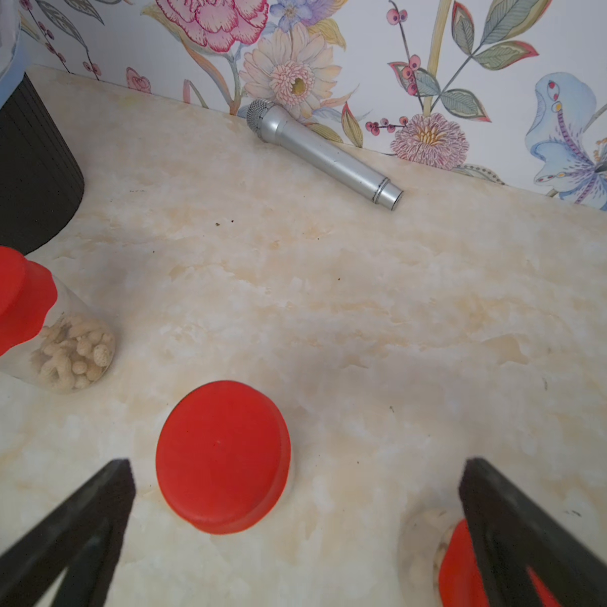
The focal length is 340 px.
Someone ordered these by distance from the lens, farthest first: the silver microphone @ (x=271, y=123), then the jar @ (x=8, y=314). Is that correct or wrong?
correct
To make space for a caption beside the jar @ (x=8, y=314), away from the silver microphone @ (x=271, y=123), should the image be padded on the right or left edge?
left
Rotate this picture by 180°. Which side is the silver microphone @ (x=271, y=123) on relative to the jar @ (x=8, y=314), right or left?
left
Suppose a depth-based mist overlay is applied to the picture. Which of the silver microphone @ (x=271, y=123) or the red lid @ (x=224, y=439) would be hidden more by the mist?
the silver microphone
